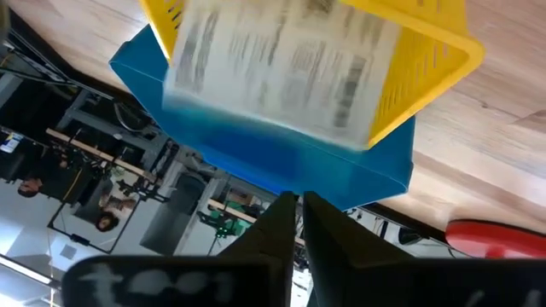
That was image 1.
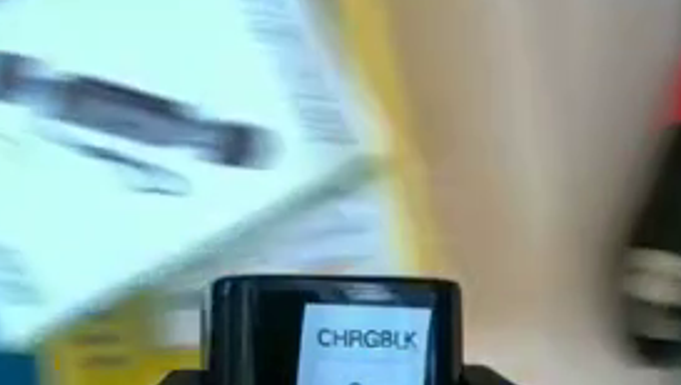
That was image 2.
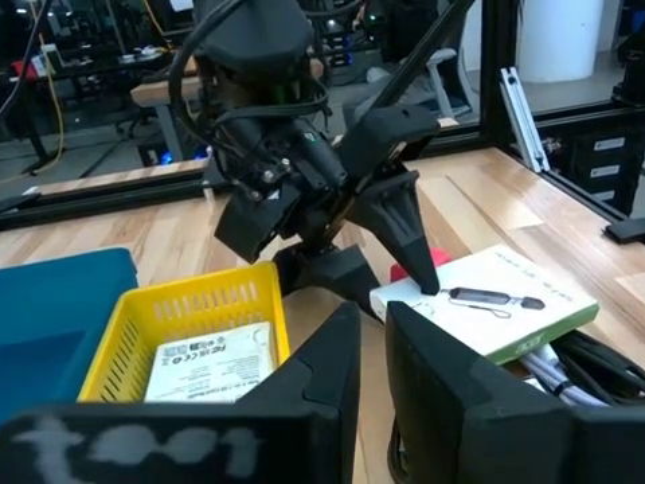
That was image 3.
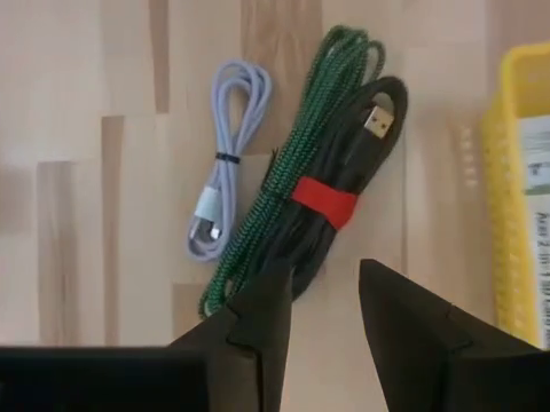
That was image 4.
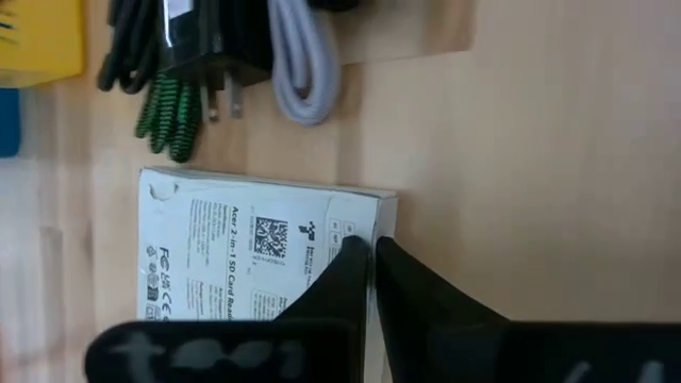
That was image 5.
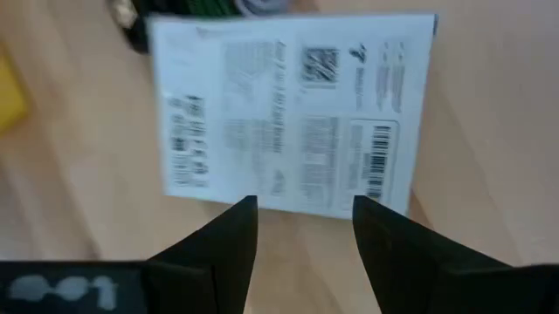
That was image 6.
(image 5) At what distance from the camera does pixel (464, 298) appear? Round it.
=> approximately 7 centimetres
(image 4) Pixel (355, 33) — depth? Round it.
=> approximately 20 centimetres
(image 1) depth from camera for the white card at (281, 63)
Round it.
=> approximately 14 centimetres
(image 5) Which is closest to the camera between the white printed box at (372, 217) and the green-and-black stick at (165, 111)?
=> the white printed box
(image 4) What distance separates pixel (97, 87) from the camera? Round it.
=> approximately 23 centimetres
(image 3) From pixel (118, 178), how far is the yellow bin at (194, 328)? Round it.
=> approximately 48 centimetres
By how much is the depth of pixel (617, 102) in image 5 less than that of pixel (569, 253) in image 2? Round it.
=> 15 centimetres
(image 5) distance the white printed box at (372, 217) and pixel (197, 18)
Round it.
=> approximately 8 centimetres
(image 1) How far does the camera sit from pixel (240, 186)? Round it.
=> approximately 226 centimetres
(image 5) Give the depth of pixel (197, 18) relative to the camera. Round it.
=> approximately 11 centimetres
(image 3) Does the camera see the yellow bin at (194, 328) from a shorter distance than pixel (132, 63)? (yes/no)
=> yes
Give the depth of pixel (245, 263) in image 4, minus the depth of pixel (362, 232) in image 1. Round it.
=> 13 centimetres
